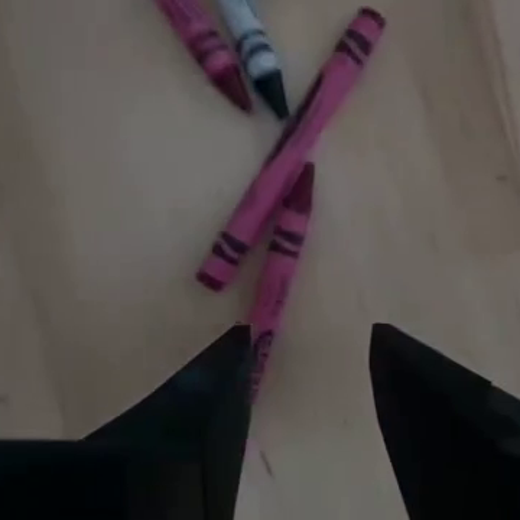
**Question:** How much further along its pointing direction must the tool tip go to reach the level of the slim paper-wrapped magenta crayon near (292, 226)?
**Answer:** Roughly 2.2 centimeters.

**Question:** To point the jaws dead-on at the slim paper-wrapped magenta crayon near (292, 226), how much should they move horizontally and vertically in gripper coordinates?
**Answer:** Left 0.3 centimeters and up 2.1 centimeters.

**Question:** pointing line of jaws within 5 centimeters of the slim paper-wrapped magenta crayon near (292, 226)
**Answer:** Yes.

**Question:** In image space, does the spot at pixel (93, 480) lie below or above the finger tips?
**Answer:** Below.

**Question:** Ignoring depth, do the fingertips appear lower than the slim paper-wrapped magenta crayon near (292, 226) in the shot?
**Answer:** Yes.

